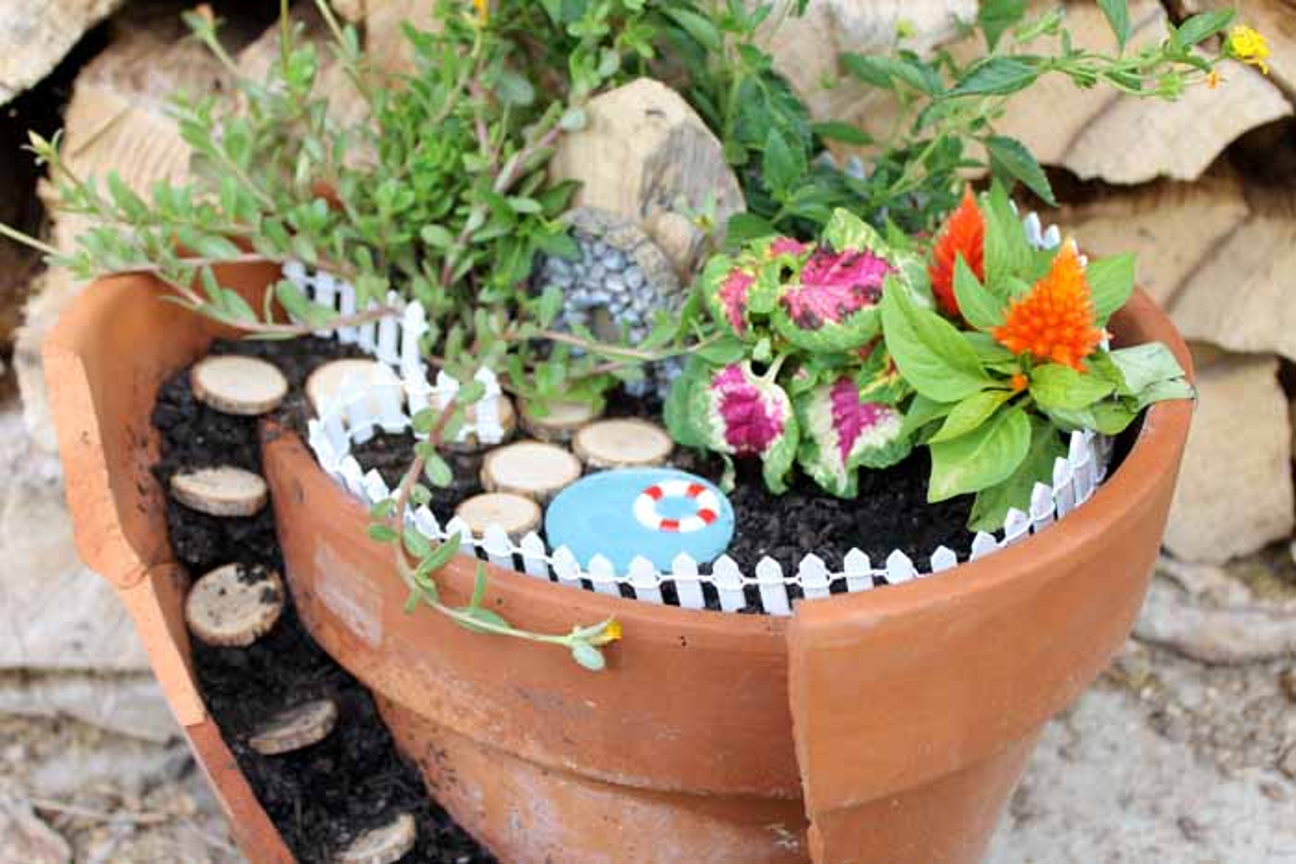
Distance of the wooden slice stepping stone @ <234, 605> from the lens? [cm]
69.1 cm.
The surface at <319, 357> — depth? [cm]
73.2 cm.
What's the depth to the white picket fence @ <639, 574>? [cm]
60.5 cm.
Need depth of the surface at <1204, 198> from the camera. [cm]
83.4 cm.
